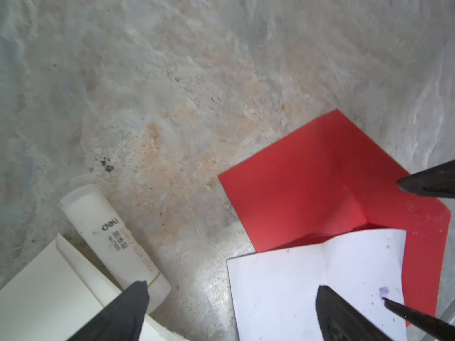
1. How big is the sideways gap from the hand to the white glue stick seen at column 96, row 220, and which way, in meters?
My estimate is 0.093 meters to the left.
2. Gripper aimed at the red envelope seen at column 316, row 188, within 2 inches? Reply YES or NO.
NO
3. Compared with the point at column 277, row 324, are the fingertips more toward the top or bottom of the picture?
The fingertips are nearer the top of the picture than the point at column 277, row 324.
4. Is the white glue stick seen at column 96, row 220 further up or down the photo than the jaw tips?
In the photo, the white glue stick seen at column 96, row 220 appears further up.
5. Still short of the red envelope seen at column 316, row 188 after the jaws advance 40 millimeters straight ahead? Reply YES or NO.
YES
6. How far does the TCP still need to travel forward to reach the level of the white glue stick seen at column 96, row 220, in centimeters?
4.8 centimeters ahead.
